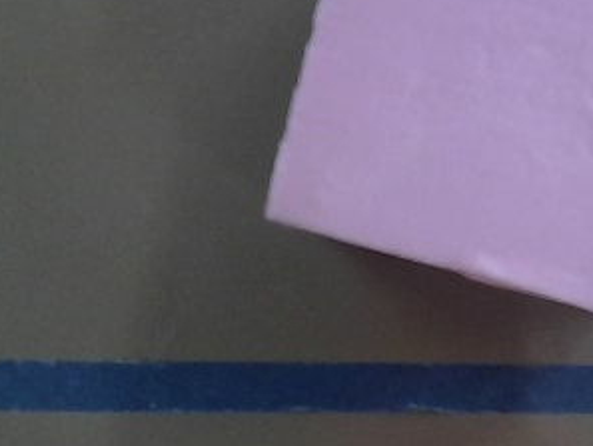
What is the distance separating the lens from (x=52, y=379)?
0.597ft

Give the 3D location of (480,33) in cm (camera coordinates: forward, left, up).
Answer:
(11.8, -2.3, 2.4)

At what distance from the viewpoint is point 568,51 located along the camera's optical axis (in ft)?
0.383

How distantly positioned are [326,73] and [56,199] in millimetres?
81

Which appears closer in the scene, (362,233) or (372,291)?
(362,233)

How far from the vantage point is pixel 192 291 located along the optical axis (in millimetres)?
180

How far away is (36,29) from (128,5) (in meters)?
0.018

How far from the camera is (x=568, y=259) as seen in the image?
117mm

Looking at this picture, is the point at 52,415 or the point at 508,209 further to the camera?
the point at 52,415

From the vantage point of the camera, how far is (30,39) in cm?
18.4

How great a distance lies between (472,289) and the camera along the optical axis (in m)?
0.175

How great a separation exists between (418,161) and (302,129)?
15mm

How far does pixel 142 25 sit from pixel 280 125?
0.031 meters

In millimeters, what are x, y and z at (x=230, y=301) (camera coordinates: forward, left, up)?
(179, 12, -15)

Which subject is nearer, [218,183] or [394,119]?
[394,119]

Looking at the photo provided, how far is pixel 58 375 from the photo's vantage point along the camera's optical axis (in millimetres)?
182

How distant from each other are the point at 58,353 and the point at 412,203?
3.58 inches

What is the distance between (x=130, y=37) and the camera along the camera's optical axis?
18.2 centimetres

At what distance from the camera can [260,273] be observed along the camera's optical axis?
17.9 centimetres

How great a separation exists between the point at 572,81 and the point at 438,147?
0.76 inches

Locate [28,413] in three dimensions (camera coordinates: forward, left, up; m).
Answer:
(0.182, 0.050, -0.036)
